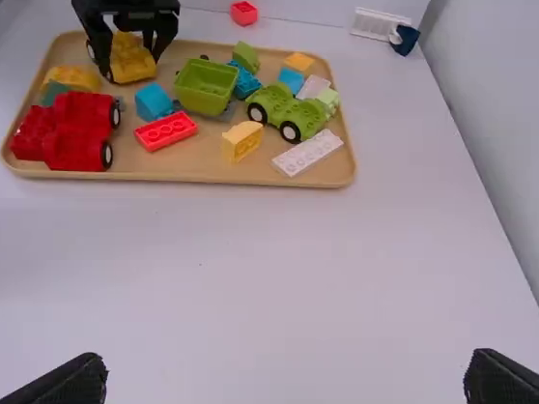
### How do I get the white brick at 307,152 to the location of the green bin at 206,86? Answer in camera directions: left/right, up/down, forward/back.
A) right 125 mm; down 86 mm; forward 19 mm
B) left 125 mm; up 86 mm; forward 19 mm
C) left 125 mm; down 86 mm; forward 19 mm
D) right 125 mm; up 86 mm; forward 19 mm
B

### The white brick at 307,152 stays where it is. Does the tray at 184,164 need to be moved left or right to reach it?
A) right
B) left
A

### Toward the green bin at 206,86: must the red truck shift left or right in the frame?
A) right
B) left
A

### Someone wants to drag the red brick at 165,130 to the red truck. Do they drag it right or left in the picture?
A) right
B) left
B

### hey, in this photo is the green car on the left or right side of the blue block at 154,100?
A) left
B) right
B

